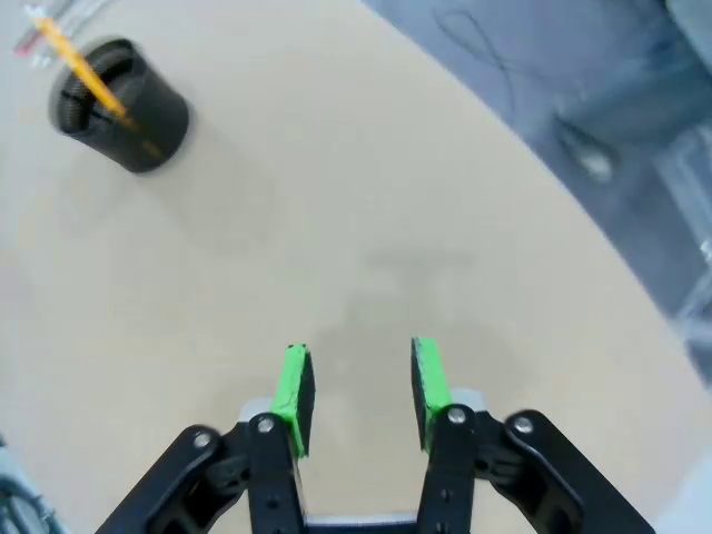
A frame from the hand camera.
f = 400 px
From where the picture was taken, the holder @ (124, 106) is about 22.3 centimeters away.
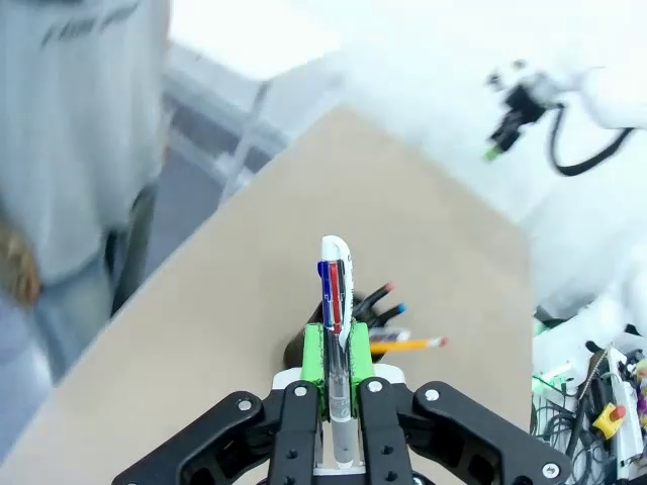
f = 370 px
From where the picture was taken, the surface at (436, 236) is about 66.8 centimeters away.
